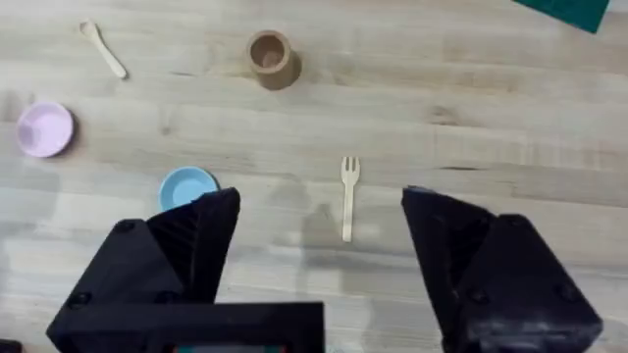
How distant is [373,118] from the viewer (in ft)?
1.622

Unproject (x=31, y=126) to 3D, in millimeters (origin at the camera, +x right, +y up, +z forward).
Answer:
(-401, 64, 501)

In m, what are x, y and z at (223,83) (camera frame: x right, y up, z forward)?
(-0.135, 0.124, 0.508)

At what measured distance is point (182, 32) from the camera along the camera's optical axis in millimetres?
521

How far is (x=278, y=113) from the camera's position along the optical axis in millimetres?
500

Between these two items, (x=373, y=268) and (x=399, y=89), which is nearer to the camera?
(x=373, y=268)

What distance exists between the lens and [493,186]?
1.563ft

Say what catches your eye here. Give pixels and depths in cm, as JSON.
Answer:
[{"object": "tan wooden cup", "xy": [269, 58], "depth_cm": 48.6}, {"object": "light blue plate", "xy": [186, 186], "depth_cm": 48.5}, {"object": "wooden fork", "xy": [347, 196], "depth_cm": 47.8}, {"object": "small wooden spoon", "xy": [103, 47], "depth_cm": 51.9}, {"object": "pink plate", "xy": [44, 128], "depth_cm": 50.1}]

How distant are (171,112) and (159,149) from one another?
0.055 meters

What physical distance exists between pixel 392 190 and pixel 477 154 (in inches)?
4.89

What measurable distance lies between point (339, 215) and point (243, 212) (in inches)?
5.02

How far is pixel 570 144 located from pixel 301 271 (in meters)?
0.397

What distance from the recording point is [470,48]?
50.5cm

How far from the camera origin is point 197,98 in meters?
0.506

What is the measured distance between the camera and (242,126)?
1.635 feet

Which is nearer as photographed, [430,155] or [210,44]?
[430,155]

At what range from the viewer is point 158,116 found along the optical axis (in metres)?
0.504
